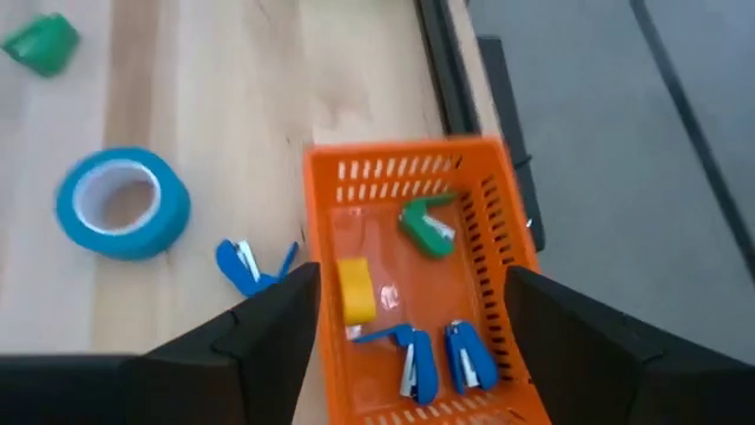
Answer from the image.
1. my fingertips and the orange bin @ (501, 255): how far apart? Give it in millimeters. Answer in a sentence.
The orange bin @ (501, 255) sits 125 mm from the gripper's fingertips.
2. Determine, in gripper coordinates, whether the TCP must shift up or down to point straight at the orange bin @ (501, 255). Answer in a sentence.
In gripper coordinates, the vertical direction toward the orange bin @ (501, 255) is down.
